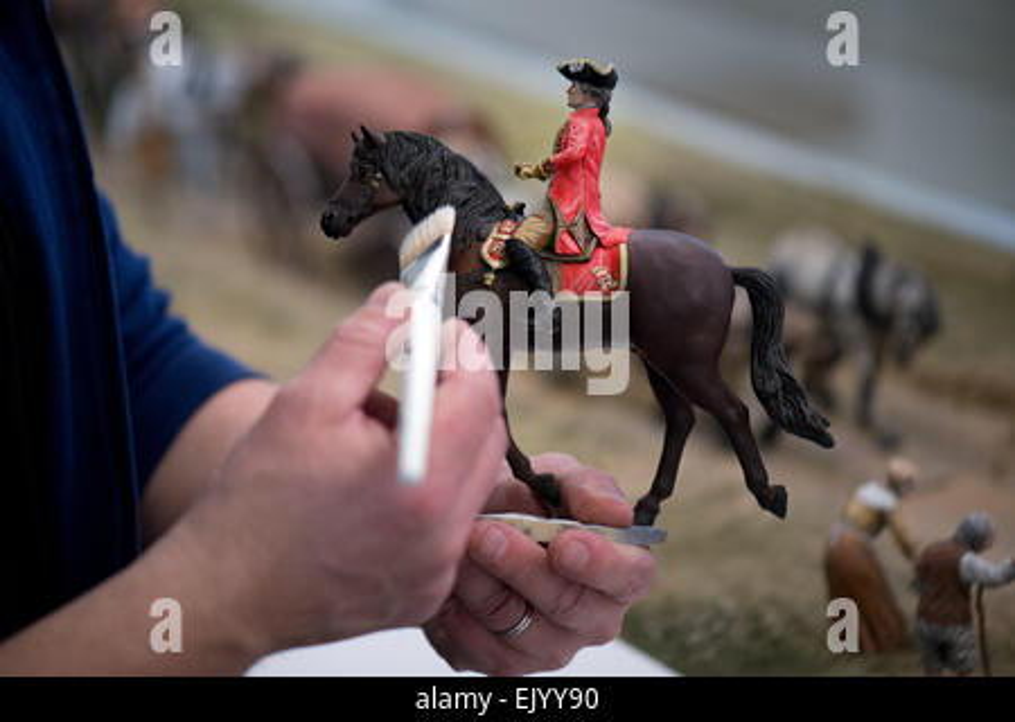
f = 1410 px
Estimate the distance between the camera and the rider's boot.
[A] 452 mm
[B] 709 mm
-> A
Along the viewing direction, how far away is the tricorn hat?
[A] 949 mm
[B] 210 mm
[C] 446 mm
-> C
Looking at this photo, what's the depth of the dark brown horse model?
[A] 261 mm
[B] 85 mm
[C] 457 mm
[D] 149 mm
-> C
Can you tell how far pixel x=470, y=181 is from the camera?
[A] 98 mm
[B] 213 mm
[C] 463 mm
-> C
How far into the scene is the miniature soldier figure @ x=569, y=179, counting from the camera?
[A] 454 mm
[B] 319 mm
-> A
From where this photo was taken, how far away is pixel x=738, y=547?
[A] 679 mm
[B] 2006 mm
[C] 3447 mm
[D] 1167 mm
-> A
